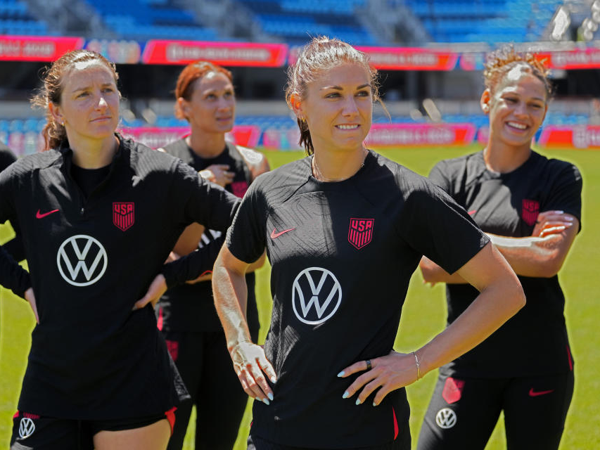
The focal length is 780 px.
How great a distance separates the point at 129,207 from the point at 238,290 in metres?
0.58

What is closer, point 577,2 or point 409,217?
point 409,217

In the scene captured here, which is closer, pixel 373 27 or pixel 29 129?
pixel 29 129

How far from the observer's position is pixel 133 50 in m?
28.7

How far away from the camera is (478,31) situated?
43.3 meters

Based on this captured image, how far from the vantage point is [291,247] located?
8.18ft

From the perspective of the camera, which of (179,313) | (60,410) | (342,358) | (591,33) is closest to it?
(342,358)

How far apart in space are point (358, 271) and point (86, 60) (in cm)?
154

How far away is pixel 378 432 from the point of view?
2.39 metres

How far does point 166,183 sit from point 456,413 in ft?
5.28

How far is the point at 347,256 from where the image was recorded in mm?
2411

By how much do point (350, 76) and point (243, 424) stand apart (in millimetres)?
4029

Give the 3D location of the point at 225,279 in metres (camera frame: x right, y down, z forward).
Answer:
(-0.27, 0.20, 2.83)

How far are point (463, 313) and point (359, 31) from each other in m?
41.9

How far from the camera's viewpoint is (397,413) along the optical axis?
247cm

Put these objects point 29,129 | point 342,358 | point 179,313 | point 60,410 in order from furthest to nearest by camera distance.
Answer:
point 29,129 > point 179,313 > point 60,410 > point 342,358

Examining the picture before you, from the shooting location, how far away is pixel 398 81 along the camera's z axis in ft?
138

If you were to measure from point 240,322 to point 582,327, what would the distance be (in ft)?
21.0

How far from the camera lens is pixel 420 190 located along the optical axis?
7.87ft

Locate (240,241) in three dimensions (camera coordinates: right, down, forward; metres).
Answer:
(-0.21, 0.06, 2.78)

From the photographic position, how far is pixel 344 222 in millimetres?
2446

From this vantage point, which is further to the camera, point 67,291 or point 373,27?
point 373,27

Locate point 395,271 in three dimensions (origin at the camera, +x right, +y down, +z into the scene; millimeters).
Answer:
(298, 146, 2438)
